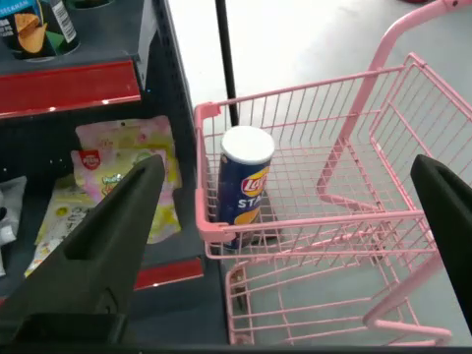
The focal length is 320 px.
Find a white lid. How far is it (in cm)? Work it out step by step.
Position in the image: (248, 147)
Edge pixels: (221, 145), (273, 145)
Span in the image = 273 - 221 = 52 px
Physical span: about 6.4 cm
Distance = focal length * physical span / span in the image = 320 * 6.4 / 52 = 39.4 cm
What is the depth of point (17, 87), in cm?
31.7
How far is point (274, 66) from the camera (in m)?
2.091
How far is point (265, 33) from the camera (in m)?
2.336
